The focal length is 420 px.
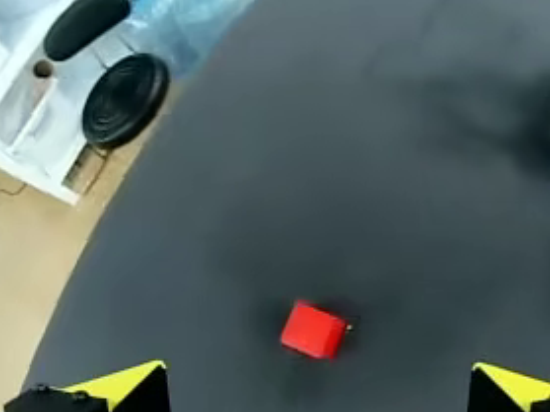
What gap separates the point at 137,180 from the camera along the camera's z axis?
0.409 m

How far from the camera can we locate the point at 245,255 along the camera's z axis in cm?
33.4

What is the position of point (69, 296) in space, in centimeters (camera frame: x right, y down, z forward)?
(-21.7, 9.2, 39.1)

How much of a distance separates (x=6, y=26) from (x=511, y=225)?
162.5cm

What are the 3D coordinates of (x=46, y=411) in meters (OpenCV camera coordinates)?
(-0.049, 0.042, 0.069)

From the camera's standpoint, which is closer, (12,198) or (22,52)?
(22,52)

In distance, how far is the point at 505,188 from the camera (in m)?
0.273

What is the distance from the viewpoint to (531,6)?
31.7cm

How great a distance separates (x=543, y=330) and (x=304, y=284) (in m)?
0.178

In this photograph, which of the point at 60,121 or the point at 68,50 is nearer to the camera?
the point at 68,50

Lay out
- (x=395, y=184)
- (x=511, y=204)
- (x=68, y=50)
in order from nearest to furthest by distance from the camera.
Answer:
(x=511, y=204) → (x=395, y=184) → (x=68, y=50)

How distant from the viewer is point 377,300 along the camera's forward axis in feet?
0.925

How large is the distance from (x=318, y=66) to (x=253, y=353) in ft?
0.862

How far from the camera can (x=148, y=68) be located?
1.081 m

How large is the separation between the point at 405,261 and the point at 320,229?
0.070 metres

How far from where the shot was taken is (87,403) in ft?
0.249

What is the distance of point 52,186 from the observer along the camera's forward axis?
1.398 meters

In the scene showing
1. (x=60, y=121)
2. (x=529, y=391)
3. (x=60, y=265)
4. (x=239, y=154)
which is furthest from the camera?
(x=60, y=265)

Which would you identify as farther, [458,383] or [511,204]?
[511,204]

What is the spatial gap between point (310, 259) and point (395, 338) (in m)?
0.087

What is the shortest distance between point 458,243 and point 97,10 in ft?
3.605

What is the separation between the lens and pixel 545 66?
292 mm

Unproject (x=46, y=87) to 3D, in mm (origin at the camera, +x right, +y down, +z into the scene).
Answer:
(-808, -413, 1256)
